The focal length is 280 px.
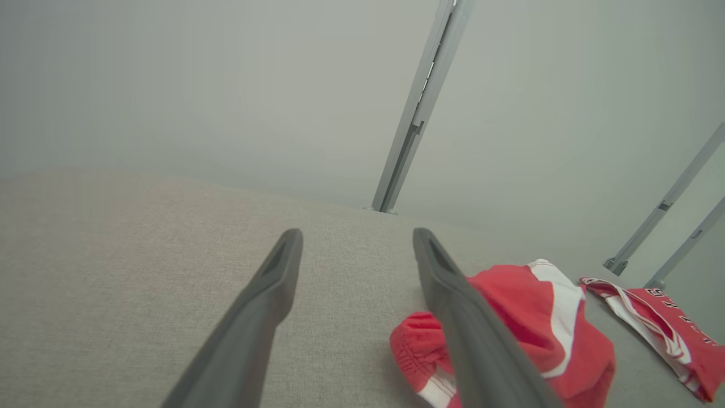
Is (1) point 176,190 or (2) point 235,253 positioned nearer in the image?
(2) point 235,253

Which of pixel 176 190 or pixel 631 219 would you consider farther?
pixel 631 219

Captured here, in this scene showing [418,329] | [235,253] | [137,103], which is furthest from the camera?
[137,103]

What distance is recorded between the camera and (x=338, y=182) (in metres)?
0.743

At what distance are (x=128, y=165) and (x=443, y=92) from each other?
77.0cm

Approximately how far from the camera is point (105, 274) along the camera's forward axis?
215 mm

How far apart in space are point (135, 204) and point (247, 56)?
411mm

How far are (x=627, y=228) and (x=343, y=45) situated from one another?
47.47 inches

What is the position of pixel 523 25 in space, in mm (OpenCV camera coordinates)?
(383, -459, 645)

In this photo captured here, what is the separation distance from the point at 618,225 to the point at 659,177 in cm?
20.8

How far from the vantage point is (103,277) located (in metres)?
0.211

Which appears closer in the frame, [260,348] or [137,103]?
[260,348]

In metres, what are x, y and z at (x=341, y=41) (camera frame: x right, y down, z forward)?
(-0.049, -0.380, 0.591)

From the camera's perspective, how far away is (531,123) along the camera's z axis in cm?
76.6

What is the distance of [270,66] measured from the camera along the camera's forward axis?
1.912 feet

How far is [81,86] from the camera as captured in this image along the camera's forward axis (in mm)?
515

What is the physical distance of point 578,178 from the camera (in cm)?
87.4

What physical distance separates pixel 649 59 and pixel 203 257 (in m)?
1.165

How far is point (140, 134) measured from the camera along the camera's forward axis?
587 millimetres

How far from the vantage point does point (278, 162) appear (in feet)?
2.247

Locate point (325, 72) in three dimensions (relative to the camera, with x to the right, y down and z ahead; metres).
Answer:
(-0.086, -0.322, 0.613)

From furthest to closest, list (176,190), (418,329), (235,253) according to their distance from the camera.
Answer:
(176,190) → (235,253) → (418,329)

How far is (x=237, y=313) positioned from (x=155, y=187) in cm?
37.1
